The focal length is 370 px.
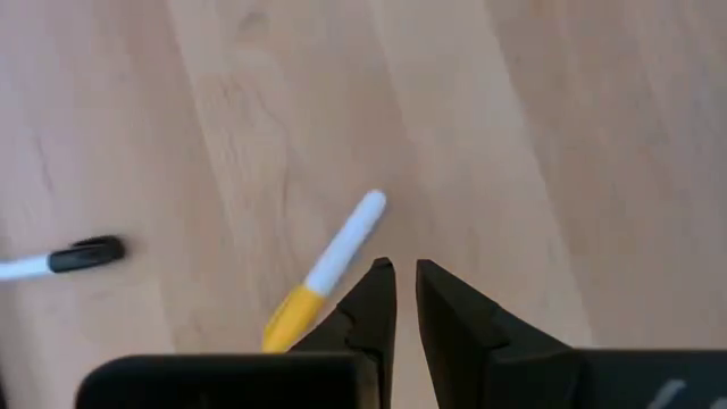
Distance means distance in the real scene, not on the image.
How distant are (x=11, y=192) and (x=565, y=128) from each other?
0.939ft

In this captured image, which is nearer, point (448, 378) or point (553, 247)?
point (448, 378)

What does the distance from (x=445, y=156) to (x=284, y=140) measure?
0.075m

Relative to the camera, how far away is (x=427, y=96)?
0.160 meters

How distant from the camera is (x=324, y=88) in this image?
16.9cm

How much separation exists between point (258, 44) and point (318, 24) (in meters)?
0.031

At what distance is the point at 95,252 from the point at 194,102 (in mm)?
92

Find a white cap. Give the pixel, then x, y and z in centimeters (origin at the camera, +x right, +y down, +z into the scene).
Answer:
[326,264], at (-1.8, 2.5, 16.7)

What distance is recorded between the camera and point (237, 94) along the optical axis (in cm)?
17.7

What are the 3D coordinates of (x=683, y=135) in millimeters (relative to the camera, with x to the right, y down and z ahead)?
(124, -28, 142)

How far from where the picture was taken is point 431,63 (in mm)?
159

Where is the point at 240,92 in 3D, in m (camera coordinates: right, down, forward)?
(-0.061, -0.056, 0.177)

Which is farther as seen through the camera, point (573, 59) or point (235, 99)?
point (235, 99)

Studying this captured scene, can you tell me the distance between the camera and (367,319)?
6.9cm

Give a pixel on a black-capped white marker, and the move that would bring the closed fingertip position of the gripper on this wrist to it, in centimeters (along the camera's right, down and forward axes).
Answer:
(66, 258), offset (-16.6, 0.7, 7.9)

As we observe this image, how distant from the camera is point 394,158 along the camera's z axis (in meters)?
0.163

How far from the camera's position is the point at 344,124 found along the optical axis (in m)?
0.167

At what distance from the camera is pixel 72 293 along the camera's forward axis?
19.8 cm

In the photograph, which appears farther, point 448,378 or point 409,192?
point 409,192
